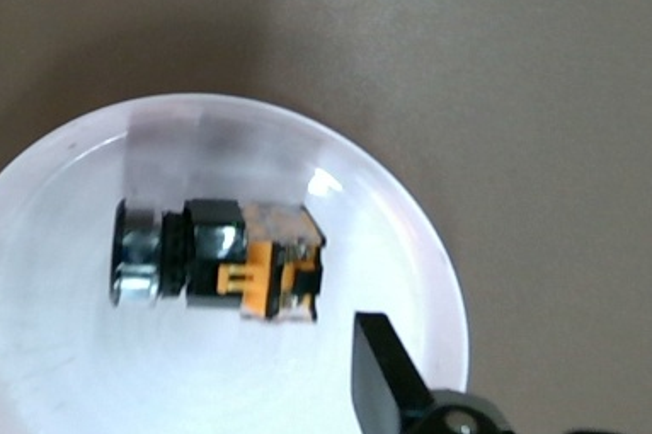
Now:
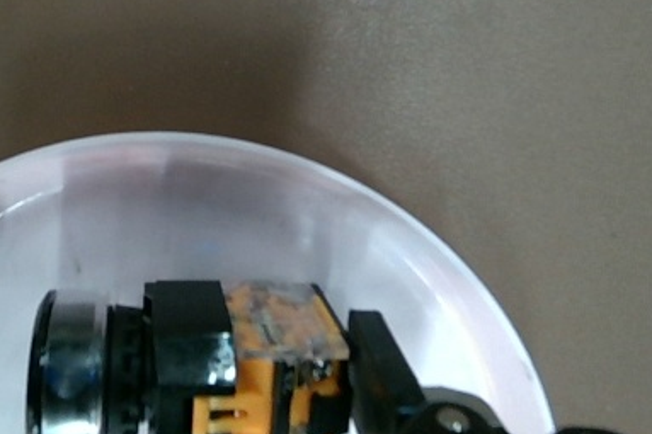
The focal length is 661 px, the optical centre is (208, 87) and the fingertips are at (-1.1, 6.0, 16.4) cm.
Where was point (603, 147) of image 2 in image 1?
[507, 108]
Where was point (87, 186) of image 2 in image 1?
[144, 132]
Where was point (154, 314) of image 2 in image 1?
[192, 217]
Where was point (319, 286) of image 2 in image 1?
[305, 206]
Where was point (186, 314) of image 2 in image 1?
[214, 218]
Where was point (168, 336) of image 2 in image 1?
[203, 228]
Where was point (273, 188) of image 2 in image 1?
[273, 134]
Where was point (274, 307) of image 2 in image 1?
[274, 216]
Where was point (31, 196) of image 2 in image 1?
[107, 139]
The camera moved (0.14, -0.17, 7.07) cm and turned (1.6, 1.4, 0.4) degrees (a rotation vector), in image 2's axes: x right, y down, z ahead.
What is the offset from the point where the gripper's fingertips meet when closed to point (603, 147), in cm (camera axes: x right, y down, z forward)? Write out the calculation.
Same point in image 1: (507, 108)
Lens distortion: small
Without the rotation = (507, 108) rotated by (-1.6, -1.4, -0.4) degrees = (488, 124)
Shift in x = 488 - 603 = -115 px
Pixels from centre = 488 - 208 = 280 px
Depth = (focal length × move right - pixels from centre × move ahead) / shift = (661 × 0.14 - 280 × 7.07) / (-115) = (92.54 - 1979.6) / (-115) = -1887.06 / (-115) = 16.4 cm
Right of the camera = (x - centre x) × depth / focal length = (603 - 208) × 16.4 / 661 = 9.8 cm
Down from the camera = (y - centre y) × depth / focal length = (147 - 87) × 16.4 / 661 = 1.5 cm
From the fingertips = (right, down, depth) - fingertips = (9.8, 1.5, 16.4) - (-1.1, 6.0, 16.4) = (10.9, -4.5, 0.0) cm
If I closed now, would that point be between the fingertips? no
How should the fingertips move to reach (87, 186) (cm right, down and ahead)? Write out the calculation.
Same point in image 1: (144, 132)
Lens distortion: small
Without the rotation = (144, 132) rotated by (-1.6, -1.4, -0.4) degrees = (128, 151)
Shift in x = 128 - 87 = 41 px
Pixels from centre = 128 - 208 = -80 px
Depth = (focal length × move right - pixels from centre × move ahead) / shift = (661 × 0.14 - (-80) × 7.07) / 41 = (92.54 - (-565.6)) / 41 = 658.14 / 41 = 16.1 cm
Right of the camera = (x - centre x) × depth / focal length = (87 - 208) × 16.1 / 661 = -2.9 cm
Down from the camera = (y - centre y) × depth / focal length = (186 - 87) × 16.1 / 661 = 2.4 cm
From the fingertips = (right, down, depth) - fingertips = (-2.9, 2.4, 16.1) - (-1.1, 6.0, 16.4) = (-1.8, -3.6, -0.3) cm
If I closed now, would that point be between the fingertips? no
